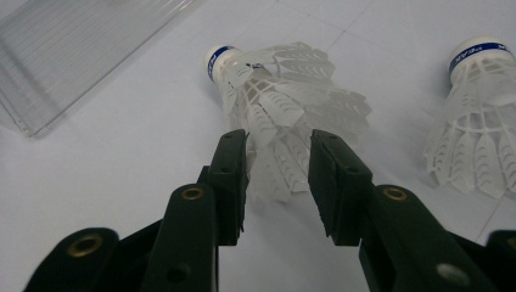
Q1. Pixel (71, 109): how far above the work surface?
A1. 0.0 cm.

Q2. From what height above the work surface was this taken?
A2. 14.2 cm.

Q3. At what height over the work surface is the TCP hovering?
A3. 3.6 cm.

